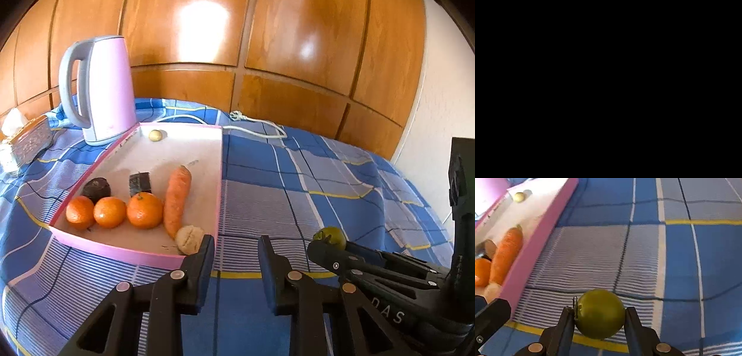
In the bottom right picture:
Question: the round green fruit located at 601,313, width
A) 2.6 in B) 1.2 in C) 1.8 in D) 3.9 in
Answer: B

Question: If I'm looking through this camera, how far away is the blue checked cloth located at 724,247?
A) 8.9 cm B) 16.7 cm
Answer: B

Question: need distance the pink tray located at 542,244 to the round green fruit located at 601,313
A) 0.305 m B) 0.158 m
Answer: B

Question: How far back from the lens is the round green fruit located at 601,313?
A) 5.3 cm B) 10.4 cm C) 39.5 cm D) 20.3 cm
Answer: B

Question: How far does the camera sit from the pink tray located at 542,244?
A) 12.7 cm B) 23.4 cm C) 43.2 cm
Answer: B

